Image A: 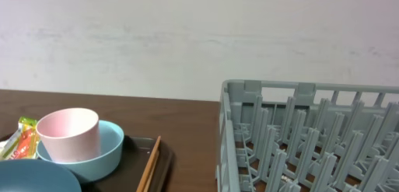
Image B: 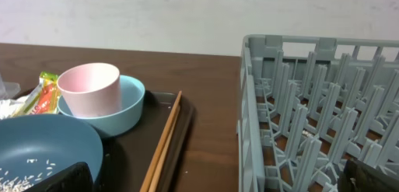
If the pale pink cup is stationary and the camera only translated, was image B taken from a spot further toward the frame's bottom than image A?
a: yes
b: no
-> a: yes
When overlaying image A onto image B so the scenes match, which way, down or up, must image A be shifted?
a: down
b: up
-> b: up
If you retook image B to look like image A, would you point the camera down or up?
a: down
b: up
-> b: up
